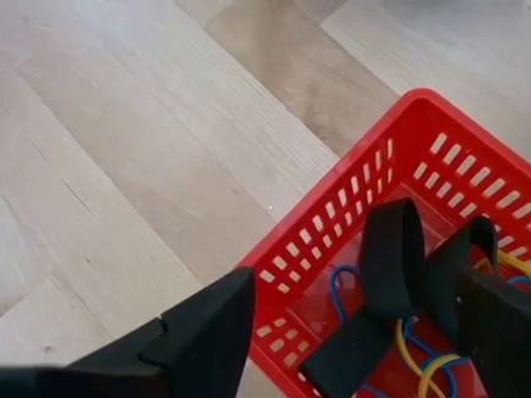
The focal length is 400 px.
**How much must you move, and which ways, to put your fingers on the red basket at [335, 194]?**
0.2 in left, 0.5 in up, 1.8 in forward

